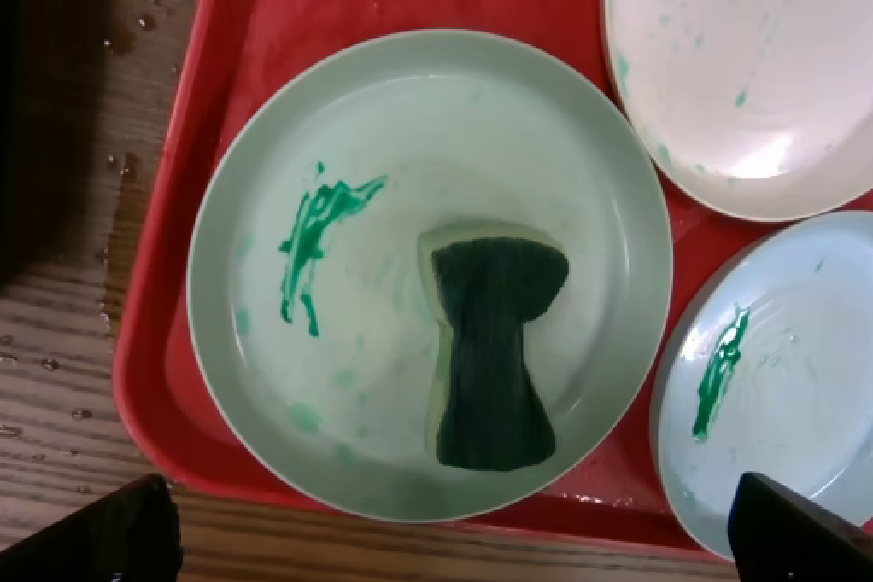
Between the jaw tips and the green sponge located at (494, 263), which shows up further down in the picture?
the jaw tips
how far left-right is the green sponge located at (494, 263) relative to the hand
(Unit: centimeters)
right: 1.4 centimetres
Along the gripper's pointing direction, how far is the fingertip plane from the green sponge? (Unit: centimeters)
11.1 centimetres
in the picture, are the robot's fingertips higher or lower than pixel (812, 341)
lower
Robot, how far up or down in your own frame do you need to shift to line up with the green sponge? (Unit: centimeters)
up: 0.1 centimetres
